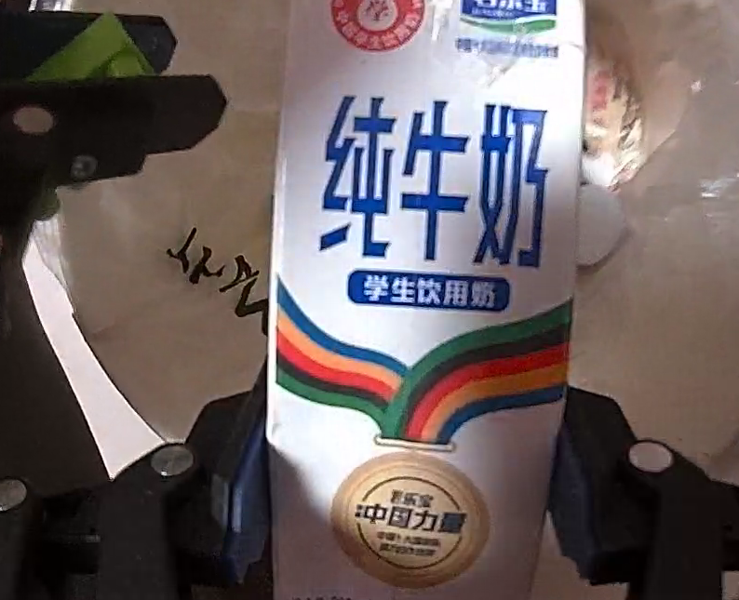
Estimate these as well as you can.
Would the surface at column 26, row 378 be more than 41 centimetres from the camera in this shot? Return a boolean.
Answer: False
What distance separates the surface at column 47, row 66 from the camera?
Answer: 10 centimetres
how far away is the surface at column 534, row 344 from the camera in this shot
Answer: 9 centimetres
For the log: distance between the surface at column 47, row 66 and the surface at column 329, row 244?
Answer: 8 centimetres
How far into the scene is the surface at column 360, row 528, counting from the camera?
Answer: 9 centimetres
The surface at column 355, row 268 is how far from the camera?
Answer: 9 centimetres
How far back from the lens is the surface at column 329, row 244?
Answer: 9 centimetres
